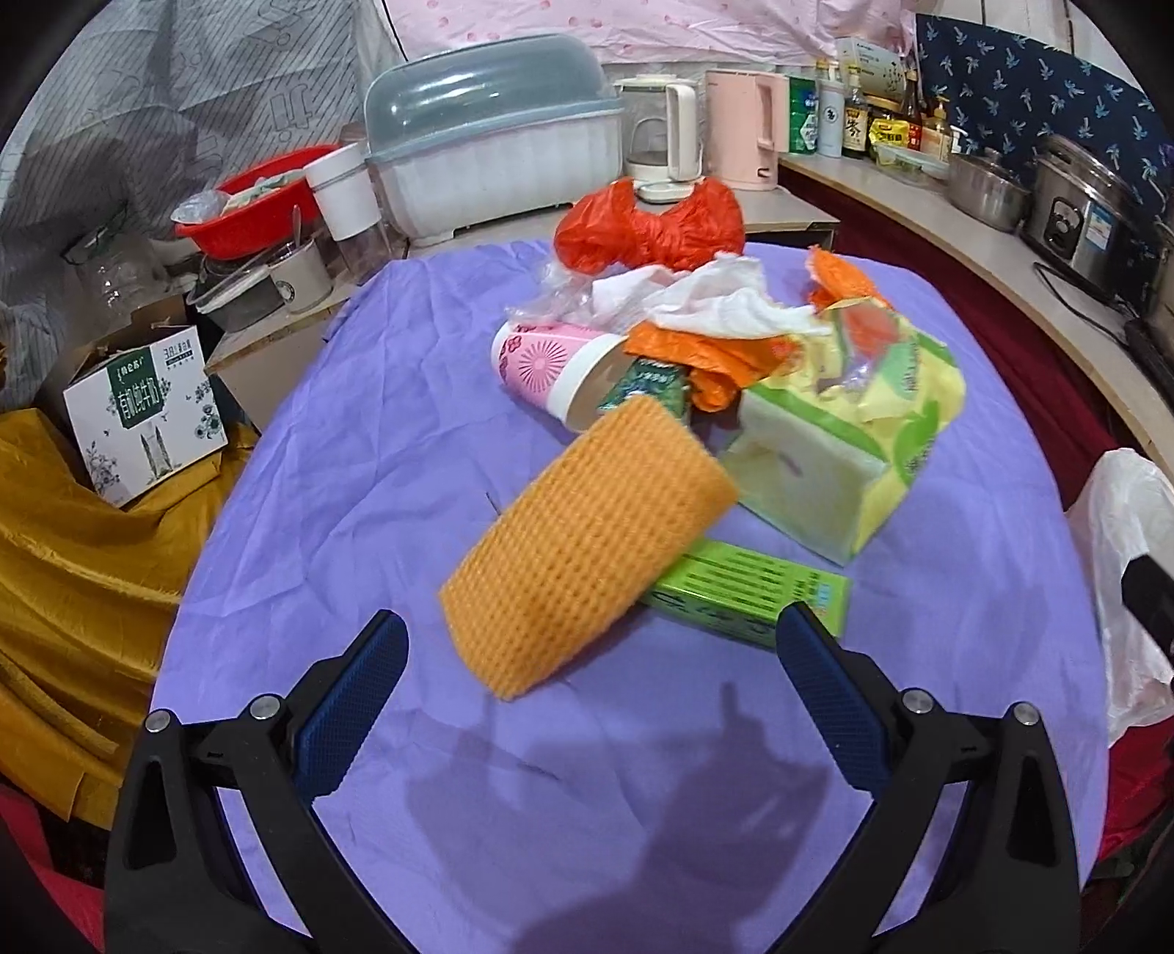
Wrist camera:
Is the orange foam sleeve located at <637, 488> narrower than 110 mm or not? Yep
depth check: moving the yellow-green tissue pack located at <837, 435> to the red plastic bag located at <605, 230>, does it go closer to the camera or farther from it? farther
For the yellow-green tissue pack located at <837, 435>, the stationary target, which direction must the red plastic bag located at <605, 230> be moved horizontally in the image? right
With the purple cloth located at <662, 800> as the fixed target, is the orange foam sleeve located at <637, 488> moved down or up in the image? down
